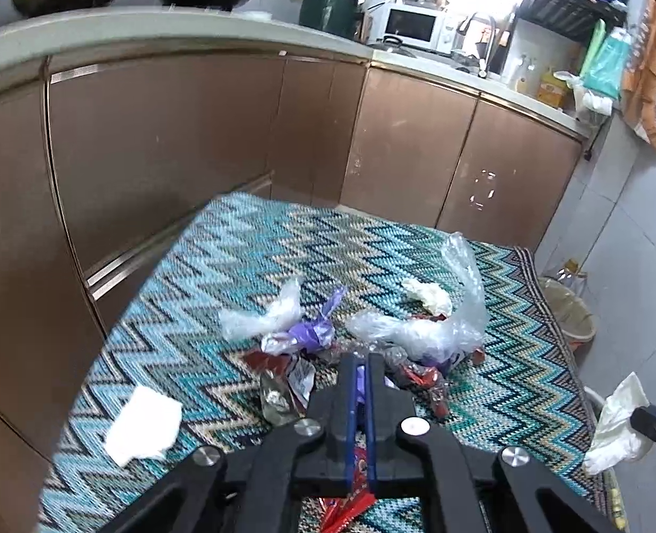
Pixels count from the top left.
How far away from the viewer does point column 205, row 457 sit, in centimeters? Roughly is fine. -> ~7 centimeters
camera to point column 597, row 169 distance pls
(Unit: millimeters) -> ~782 millimeters
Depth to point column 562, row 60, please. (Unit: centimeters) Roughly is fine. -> ~112 centimeters
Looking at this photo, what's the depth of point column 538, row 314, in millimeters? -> ~433 millimeters
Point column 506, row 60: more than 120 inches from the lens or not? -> nope
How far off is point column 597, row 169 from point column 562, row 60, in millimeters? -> ~898 millimeters
